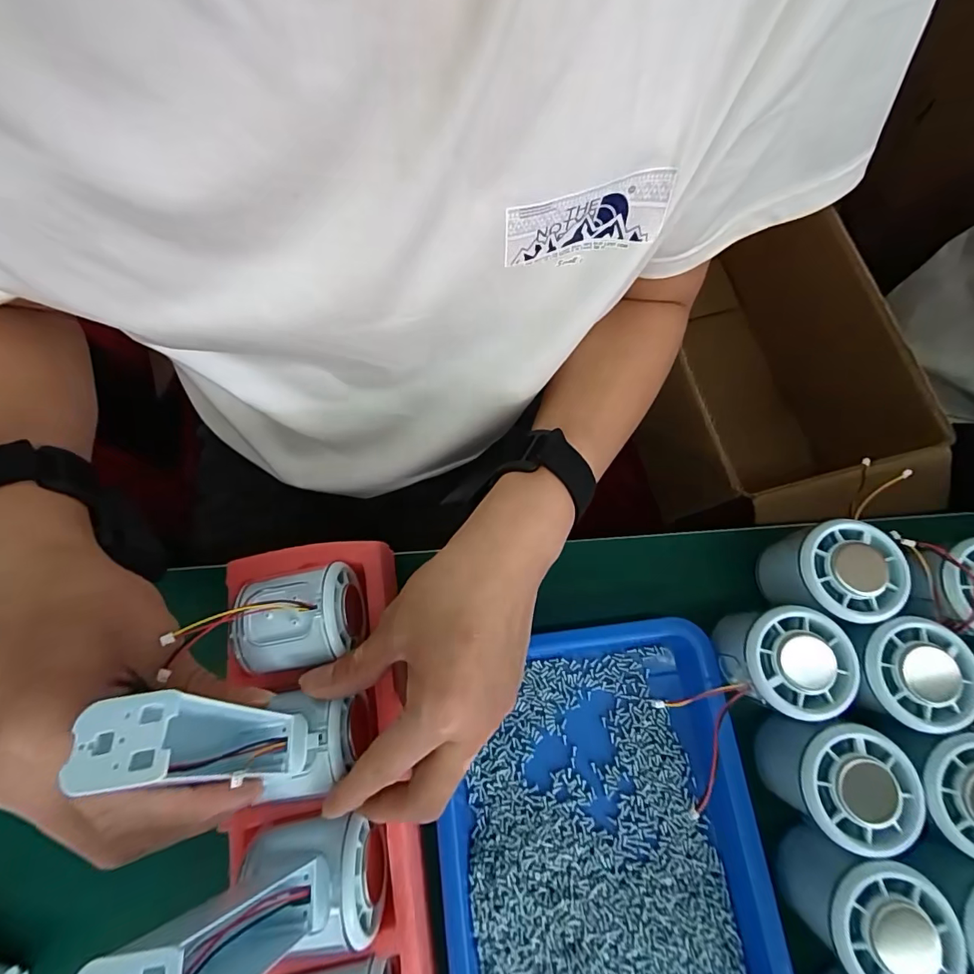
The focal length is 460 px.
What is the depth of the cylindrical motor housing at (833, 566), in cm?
28.0
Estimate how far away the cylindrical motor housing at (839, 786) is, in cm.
25.1
